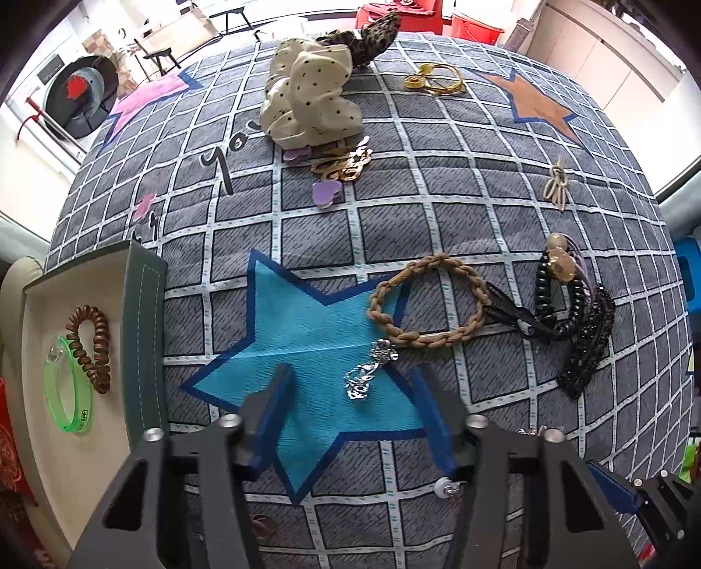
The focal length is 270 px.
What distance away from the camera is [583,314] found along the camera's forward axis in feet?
0.402

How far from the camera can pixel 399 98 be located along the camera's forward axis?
0.174 metres

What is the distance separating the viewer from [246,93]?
7.24 inches

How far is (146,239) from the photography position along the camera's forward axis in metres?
0.147

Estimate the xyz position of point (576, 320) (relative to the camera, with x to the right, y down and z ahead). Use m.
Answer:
(0.133, 0.013, 0.121)

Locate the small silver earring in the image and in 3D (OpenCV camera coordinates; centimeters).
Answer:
[366, 374], at (0.6, 3.6, 12.5)

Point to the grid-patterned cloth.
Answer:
[394, 228]

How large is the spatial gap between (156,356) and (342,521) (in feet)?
0.444

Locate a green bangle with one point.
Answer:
(66, 394)

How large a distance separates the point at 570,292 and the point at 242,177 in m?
0.227

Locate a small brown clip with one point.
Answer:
(263, 528)

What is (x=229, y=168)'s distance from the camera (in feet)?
0.519

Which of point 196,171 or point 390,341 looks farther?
point 196,171

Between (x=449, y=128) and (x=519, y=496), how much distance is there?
0.255 m

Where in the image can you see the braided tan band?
(427, 302)

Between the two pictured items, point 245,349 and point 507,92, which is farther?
point 507,92

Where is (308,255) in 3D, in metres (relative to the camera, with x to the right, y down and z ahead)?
(-0.024, -0.023, 0.140)

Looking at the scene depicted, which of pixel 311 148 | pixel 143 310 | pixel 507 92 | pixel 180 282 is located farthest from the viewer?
pixel 507 92

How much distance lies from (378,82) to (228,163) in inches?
5.85

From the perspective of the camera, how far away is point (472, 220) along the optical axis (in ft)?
0.478

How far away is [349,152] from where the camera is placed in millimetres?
157

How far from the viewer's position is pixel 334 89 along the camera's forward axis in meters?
0.132

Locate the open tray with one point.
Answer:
(66,482)
